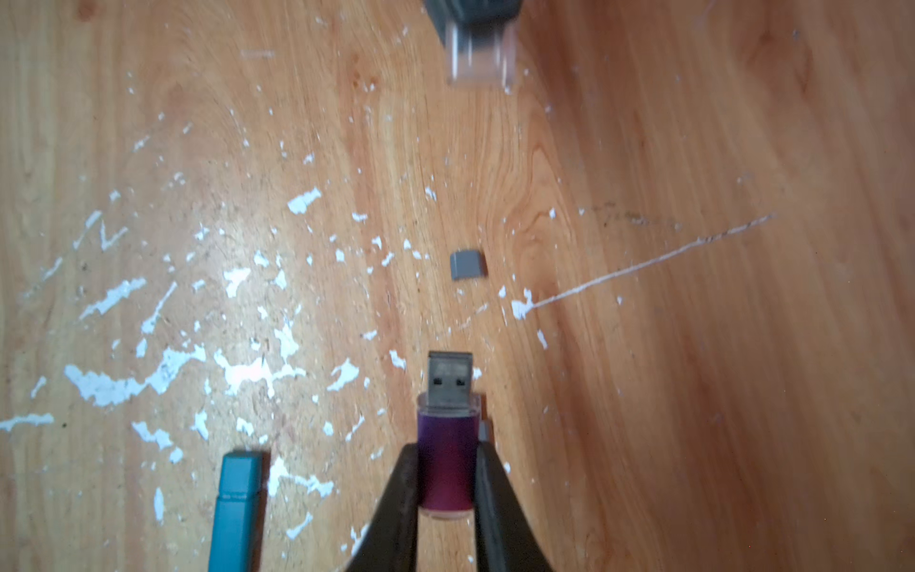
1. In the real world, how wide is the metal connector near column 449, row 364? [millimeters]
12 millimeters wide.
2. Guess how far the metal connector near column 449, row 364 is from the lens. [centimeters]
I'd say 9.4 centimeters.
